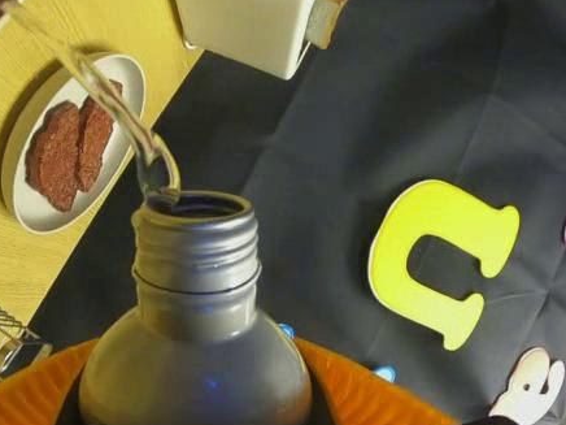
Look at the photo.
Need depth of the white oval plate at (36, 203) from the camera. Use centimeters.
35.8 cm
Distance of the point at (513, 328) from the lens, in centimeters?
78.6 cm
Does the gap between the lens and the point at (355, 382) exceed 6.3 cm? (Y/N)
Y
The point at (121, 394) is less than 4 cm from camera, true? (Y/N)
N
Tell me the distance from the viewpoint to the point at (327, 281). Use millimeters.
700 mm
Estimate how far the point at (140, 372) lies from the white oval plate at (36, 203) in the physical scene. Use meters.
0.337 m
